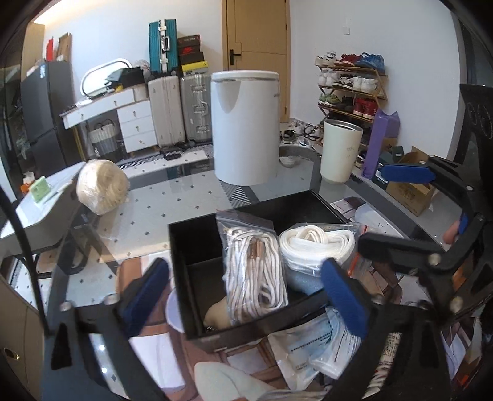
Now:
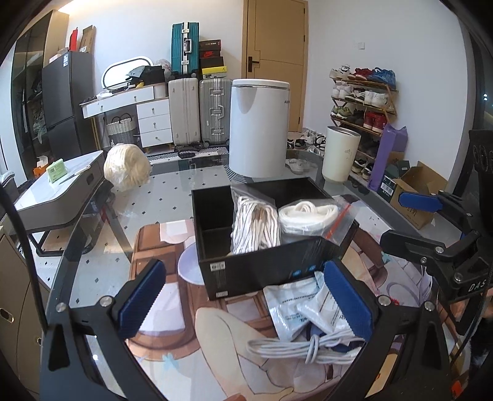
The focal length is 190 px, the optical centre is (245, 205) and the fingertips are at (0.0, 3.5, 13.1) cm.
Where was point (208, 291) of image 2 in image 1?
[204, 350]
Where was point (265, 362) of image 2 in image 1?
out of view
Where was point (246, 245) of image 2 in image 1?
[243, 295]
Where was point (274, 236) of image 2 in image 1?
[277, 275]
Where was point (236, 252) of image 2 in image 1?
[231, 306]
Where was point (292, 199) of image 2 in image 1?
[293, 217]
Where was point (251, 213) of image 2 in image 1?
[246, 251]
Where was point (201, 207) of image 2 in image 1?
[184, 239]
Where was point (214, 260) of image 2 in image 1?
[204, 333]
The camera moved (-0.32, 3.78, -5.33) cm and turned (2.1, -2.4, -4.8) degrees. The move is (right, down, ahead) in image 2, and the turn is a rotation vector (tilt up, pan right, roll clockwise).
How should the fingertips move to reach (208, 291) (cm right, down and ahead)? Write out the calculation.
In image 1: (204, 350)
Lens distortion: too large to triangulate
Depth ≈ 17.4 cm
Right of the camera ≈ -3.7 cm
Down from the camera ≈ 8.7 cm
From the fingertips = (right, down, depth) − fingertips = (-3.7, 8.7, 17.4) − (0.0, 3.5, 13.1) = (-3.7, 5.2, 4.3) cm
Between the fingers? no
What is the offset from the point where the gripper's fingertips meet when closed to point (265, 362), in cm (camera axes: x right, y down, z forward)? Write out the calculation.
In image 1: out of view, so can't triangulate
Depth ≈ 13.1 cm
Right of the camera ≈ 1.8 cm
Down from the camera ≈ 14.7 cm
From the fingertips = (right, down, depth) − fingertips = (1.8, 14.7, 13.1) − (0.0, 3.5, 13.1) = (1.8, 11.2, 0.0) cm
Between the fingers? no
